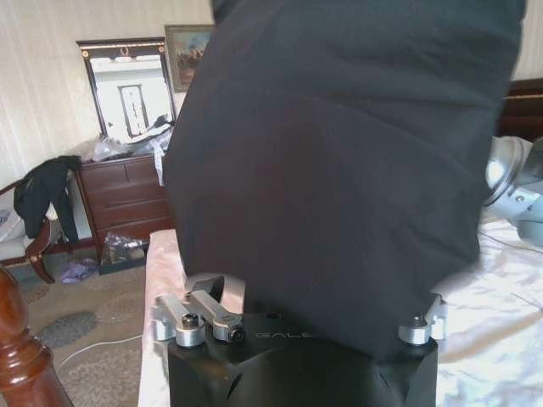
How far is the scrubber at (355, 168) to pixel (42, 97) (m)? scrubber not found
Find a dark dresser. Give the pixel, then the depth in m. (128, 199), 2.96 m
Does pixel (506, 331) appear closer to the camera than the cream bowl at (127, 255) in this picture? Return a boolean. not visible
